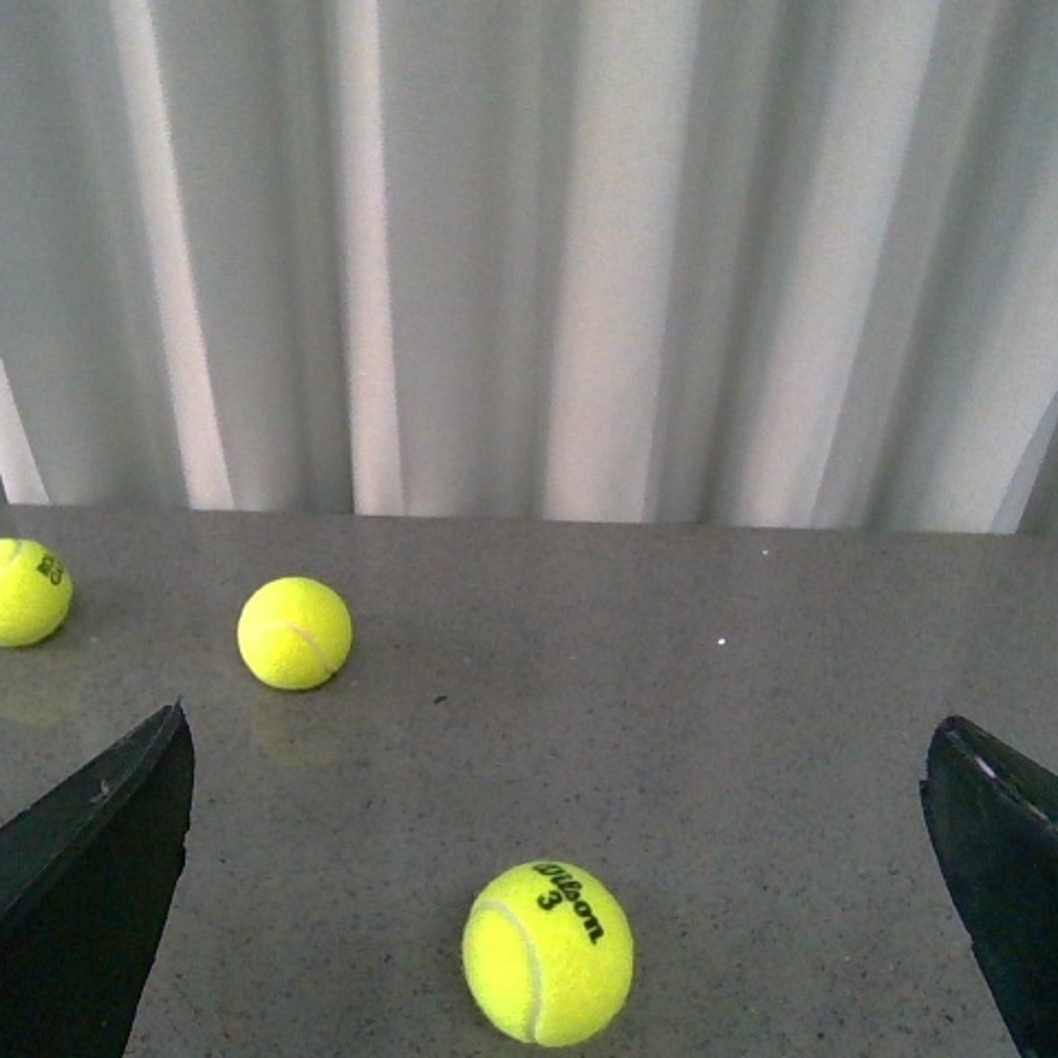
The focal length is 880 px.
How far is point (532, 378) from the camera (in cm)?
68.6
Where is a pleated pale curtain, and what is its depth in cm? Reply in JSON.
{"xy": [494, 241], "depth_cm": 63.0}
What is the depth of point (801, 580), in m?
0.654
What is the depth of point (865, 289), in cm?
62.4
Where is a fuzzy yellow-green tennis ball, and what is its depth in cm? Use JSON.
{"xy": [549, 951], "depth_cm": 32.2}
